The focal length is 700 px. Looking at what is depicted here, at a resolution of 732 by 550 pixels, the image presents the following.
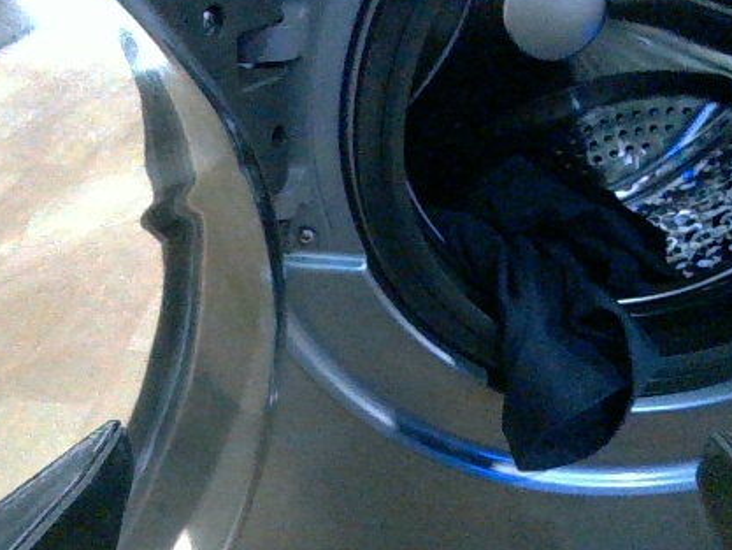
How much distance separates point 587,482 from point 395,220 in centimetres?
24.2

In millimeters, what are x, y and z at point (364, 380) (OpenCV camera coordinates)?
(-1, 70, 461)

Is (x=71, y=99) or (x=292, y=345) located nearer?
(x=71, y=99)

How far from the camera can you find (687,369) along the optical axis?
1.551ft

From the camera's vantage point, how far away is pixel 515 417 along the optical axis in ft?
1.427

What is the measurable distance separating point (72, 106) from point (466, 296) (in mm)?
283

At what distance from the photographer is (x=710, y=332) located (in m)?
0.482

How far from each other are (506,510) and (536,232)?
21.2 centimetres

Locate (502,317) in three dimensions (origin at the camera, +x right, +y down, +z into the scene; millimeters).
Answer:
(88, 28, 454)

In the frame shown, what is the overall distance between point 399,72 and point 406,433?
9.26 inches

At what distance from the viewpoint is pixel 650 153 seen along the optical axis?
2.760 feet

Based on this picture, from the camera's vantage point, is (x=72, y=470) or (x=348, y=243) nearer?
(x=72, y=470)

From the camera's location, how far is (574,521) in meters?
0.522

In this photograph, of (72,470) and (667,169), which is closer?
(72,470)

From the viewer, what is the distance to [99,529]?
0.085m

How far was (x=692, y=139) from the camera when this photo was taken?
83.2cm

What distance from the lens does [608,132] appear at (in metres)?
0.826
